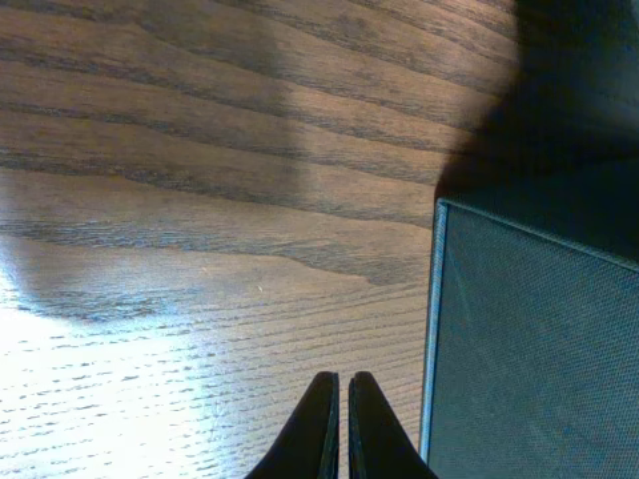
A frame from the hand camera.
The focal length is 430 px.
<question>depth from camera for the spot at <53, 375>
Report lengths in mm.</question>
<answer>approx. 112 millimetres</answer>
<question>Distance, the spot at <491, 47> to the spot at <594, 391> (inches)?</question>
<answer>approx. 4.2 inches</answer>
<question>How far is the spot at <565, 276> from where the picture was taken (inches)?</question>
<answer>approx. 4.2 inches</answer>
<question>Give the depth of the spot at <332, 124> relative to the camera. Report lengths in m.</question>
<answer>approx. 0.122 metres</answer>
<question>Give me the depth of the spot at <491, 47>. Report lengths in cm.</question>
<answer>approx. 13.8 centimetres</answer>
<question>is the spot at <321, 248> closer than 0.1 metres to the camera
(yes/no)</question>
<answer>no</answer>
